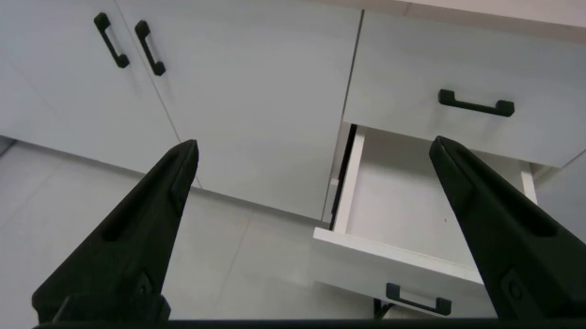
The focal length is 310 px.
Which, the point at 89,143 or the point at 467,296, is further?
the point at 89,143

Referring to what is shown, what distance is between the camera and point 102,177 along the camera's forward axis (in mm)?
1100

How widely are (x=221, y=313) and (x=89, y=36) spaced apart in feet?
2.402

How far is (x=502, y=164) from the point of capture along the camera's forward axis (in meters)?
0.595

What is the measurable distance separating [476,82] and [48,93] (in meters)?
0.923

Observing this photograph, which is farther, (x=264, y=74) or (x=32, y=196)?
(x=32, y=196)

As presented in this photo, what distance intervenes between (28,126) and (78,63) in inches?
19.90

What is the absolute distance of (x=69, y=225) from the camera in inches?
39.08

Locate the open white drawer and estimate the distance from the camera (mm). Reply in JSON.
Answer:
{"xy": [408, 215], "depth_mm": 635}

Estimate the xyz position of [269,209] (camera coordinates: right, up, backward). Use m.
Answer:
(-0.079, -0.150, -1.033)

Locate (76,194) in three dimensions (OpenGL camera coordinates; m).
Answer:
(-0.755, -0.103, -1.059)

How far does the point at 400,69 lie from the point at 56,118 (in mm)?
915

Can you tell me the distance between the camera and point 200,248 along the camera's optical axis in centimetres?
95.2

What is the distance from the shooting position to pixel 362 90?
1.558 ft

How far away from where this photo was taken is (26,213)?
101.5 centimetres

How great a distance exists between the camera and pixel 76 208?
3.374 ft

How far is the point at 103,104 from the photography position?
72.4 centimetres

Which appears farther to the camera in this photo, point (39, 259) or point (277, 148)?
point (39, 259)
